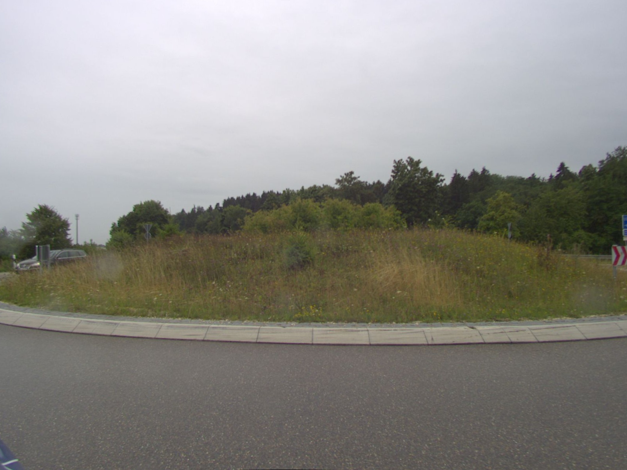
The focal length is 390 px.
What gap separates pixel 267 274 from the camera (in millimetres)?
9742

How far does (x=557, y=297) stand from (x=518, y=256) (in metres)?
1.95

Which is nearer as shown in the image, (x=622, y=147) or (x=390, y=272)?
(x=390, y=272)

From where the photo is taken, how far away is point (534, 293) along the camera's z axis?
8827mm

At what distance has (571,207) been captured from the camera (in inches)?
1743

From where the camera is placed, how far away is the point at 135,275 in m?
10.5

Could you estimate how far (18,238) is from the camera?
3220 centimetres

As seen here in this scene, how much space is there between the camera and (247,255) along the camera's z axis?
11.4 m

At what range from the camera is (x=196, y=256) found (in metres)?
11.1

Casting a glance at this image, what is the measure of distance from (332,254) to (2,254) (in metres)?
30.4

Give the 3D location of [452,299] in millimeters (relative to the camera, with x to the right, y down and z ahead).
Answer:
(2591, 1182, 7526)

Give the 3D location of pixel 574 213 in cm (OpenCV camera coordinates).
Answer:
(2803, -222, 4405)

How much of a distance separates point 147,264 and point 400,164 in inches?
1619

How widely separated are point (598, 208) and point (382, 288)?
4668 centimetres

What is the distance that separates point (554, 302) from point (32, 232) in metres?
37.0

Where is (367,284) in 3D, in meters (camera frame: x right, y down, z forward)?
(1.19, 1.08, 8.83)

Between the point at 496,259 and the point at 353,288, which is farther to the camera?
the point at 496,259

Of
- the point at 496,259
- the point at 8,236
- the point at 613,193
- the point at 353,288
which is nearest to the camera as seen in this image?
the point at 353,288

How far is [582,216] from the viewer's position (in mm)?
43773

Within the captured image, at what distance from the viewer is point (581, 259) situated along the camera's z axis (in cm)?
1287

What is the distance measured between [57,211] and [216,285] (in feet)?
103

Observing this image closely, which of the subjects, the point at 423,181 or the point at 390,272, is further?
the point at 423,181

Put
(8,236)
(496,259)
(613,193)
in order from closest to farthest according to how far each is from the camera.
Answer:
(496,259), (8,236), (613,193)
